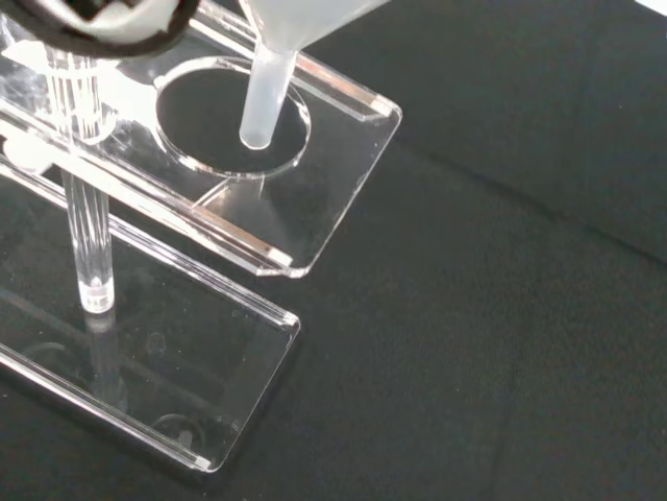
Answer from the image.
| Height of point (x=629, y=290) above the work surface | 0.000 m |
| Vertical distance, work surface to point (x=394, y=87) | 0.000 m |
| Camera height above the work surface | 0.329 m |
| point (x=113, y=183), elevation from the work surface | 0.180 m |
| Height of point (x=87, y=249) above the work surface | 0.070 m |
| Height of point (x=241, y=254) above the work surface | 0.183 m |
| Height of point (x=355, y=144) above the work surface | 0.186 m |
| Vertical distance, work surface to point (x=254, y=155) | 0.187 m |
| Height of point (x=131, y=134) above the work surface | 0.186 m |
